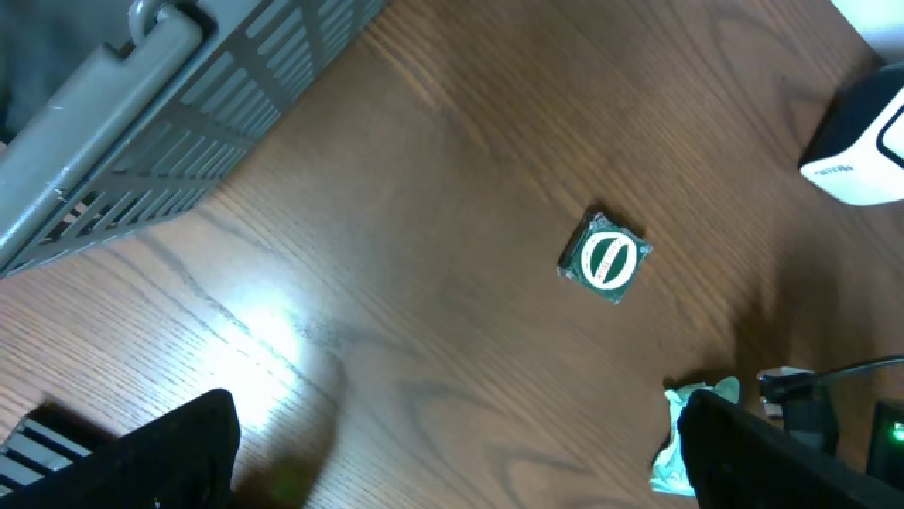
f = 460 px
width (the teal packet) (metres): 0.066
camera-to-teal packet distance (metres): 0.412
